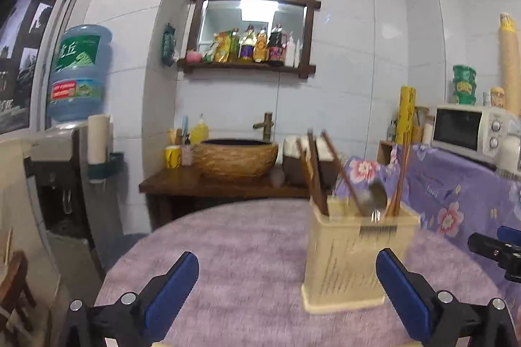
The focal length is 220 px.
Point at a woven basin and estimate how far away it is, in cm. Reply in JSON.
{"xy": [230, 159], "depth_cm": 80.5}
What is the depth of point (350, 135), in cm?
130.4
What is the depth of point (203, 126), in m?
1.087
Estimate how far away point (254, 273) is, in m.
0.359
